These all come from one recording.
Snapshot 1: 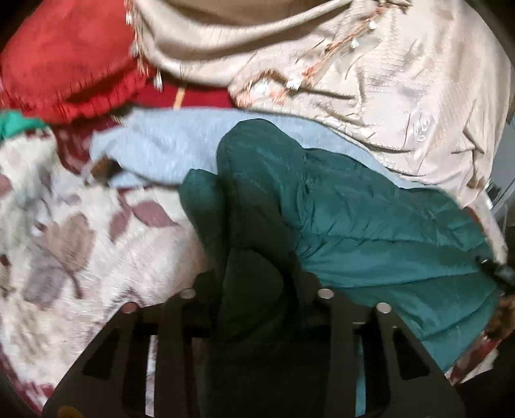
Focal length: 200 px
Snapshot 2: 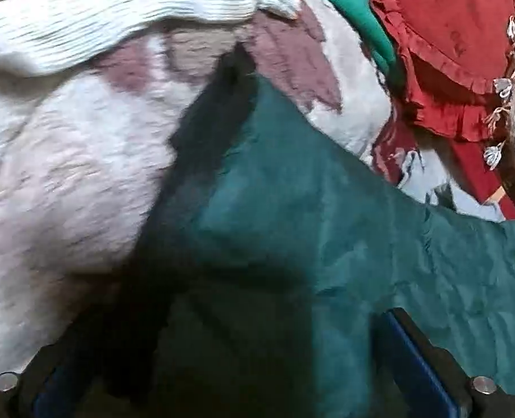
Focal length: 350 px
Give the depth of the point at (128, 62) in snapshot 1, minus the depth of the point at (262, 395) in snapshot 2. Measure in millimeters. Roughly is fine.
132
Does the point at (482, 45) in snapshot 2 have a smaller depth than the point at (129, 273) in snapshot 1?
No.
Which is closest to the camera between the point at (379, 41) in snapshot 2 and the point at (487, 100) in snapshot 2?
point at (379, 41) in snapshot 2
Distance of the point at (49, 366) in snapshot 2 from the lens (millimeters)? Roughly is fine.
65
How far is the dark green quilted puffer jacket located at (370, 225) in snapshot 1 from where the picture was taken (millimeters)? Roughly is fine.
142
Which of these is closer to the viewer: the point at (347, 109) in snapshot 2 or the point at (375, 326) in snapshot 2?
point at (375, 326) in snapshot 2
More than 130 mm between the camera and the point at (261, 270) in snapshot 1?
No.
